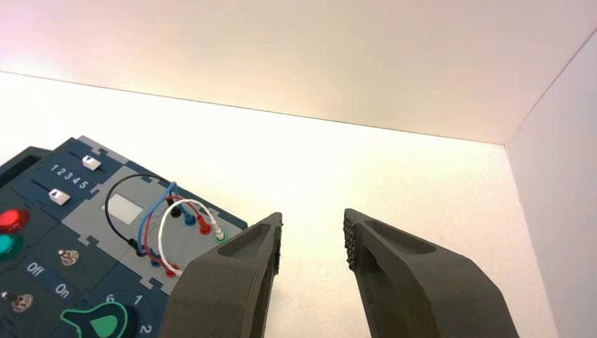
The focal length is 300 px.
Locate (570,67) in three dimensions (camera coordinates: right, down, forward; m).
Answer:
(0.380, -0.138, 0.413)

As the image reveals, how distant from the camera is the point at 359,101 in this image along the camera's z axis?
0.530 m

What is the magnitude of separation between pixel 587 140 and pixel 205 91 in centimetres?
58.8

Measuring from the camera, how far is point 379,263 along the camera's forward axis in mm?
99

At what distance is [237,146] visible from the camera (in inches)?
21.03

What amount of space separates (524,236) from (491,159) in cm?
14.6

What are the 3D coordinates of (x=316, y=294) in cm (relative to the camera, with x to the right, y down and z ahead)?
(2.6, 16.7, 39.2)

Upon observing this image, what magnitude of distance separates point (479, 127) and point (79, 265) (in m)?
0.622

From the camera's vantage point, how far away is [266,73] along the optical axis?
51.9cm

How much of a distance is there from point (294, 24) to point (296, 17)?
11mm

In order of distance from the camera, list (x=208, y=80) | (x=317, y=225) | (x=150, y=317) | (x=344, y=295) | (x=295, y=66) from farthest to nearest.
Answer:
(x=208, y=80) → (x=295, y=66) → (x=317, y=225) → (x=344, y=295) → (x=150, y=317)

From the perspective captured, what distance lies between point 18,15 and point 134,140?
29.7 centimetres

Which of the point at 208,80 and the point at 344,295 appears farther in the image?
the point at 208,80

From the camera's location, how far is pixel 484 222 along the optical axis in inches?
17.92

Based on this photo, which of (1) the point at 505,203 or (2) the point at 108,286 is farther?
(1) the point at 505,203

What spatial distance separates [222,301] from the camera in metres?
0.069

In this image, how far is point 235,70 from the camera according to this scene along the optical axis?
0.526m

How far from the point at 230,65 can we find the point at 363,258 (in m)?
0.478

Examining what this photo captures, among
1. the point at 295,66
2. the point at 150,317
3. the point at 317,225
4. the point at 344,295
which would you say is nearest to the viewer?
the point at 150,317

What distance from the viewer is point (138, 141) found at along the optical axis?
1.762ft

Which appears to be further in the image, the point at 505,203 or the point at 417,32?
the point at 505,203

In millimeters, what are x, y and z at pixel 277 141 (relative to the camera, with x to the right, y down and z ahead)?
(-35, -48, 545)

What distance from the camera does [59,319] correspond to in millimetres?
296
